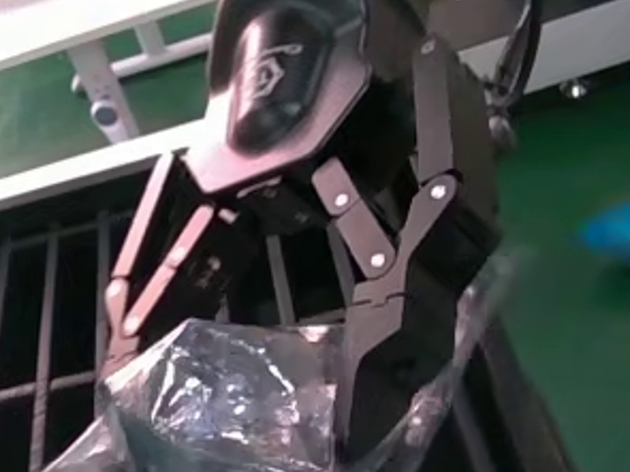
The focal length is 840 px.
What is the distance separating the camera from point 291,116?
261 millimetres

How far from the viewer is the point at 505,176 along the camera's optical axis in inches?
71.17

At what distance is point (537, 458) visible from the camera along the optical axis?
1.248 feet

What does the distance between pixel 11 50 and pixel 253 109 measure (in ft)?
3.097

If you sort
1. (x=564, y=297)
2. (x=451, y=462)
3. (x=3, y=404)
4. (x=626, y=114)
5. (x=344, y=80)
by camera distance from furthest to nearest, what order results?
1. (x=626, y=114)
2. (x=564, y=297)
3. (x=3, y=404)
4. (x=451, y=462)
5. (x=344, y=80)

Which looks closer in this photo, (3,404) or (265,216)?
(265,216)

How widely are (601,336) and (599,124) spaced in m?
0.570

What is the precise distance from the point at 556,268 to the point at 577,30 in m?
0.481

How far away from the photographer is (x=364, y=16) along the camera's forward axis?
0.263m

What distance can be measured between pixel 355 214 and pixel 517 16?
63.60 inches

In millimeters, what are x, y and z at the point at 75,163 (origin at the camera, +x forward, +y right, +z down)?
(875, -255, -78)

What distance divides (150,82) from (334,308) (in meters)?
1.906

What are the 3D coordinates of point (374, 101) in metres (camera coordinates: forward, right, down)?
(0.264, 0.018, -0.041)

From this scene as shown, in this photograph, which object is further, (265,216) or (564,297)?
(564,297)

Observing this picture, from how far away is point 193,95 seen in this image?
2223 millimetres

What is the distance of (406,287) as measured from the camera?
206mm

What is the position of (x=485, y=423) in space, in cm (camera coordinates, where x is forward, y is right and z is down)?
(43.3, 8.5, 9.5)

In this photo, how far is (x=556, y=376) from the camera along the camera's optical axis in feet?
4.747

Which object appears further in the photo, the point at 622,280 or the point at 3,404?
the point at 622,280

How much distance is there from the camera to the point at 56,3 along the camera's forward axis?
1166 mm

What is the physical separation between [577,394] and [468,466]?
1.065 metres

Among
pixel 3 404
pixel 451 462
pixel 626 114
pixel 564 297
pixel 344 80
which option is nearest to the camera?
pixel 344 80

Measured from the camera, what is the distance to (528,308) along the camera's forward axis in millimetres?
1558
